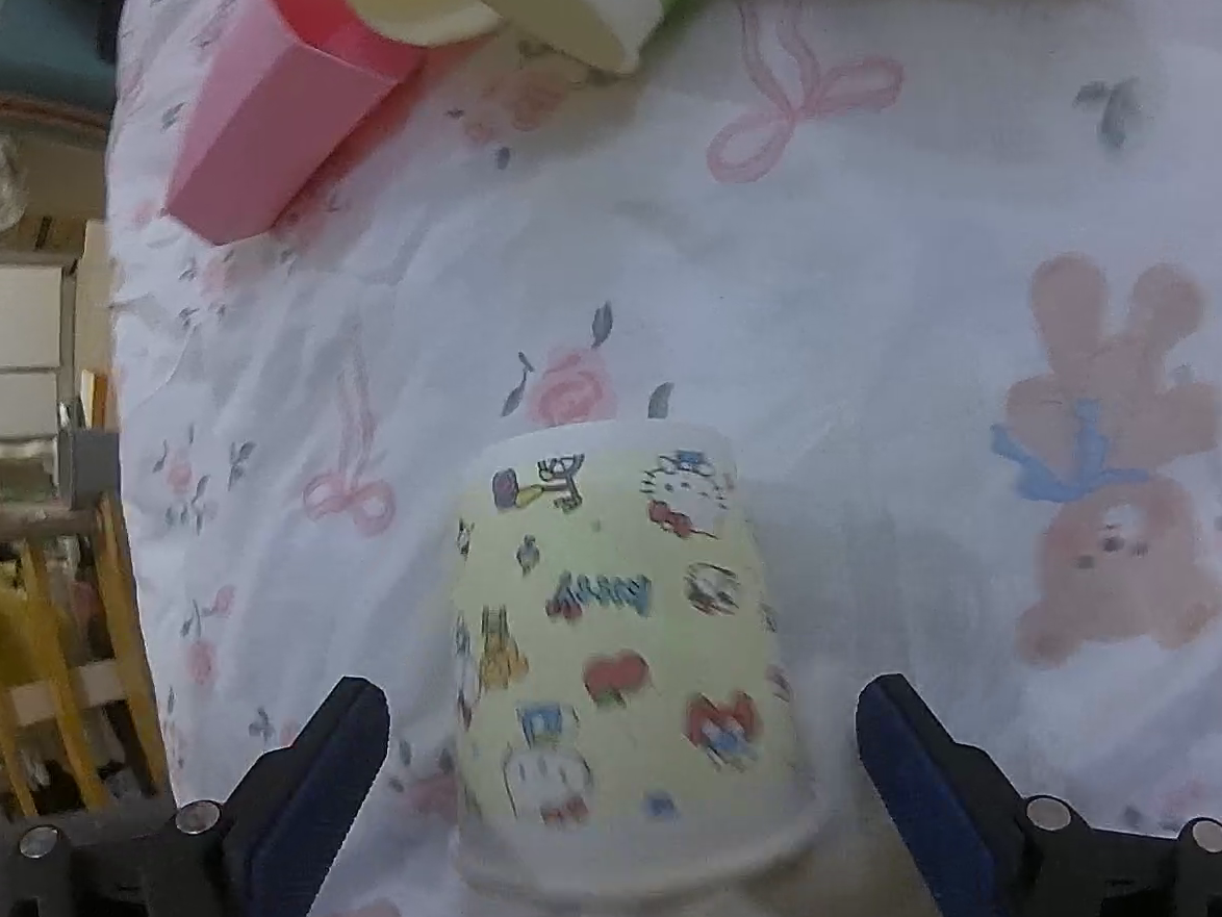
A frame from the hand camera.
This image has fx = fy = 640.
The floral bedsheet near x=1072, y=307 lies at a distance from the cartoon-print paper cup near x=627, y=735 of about 0.112 metres.
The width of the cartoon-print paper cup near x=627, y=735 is 0.051 metres.
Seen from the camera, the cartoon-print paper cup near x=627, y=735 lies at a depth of 0.085 metres.
